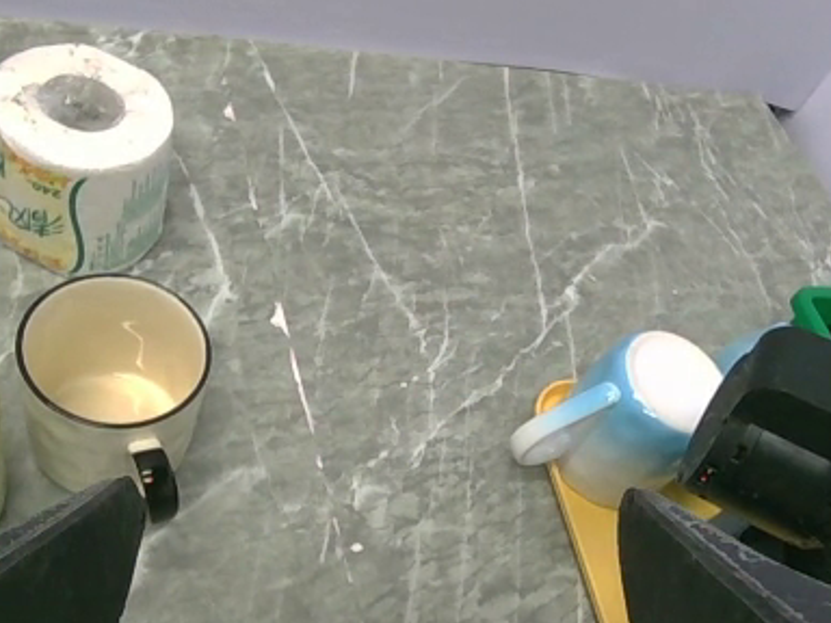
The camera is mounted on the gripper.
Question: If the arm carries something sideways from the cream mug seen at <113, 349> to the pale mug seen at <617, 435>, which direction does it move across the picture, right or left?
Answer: right

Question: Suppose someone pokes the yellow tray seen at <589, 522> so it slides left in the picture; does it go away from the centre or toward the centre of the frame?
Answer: toward the centre

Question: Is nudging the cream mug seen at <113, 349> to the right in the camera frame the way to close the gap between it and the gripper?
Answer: yes

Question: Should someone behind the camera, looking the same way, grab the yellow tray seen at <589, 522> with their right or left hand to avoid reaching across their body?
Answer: right

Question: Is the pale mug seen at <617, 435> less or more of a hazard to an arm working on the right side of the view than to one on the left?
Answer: more

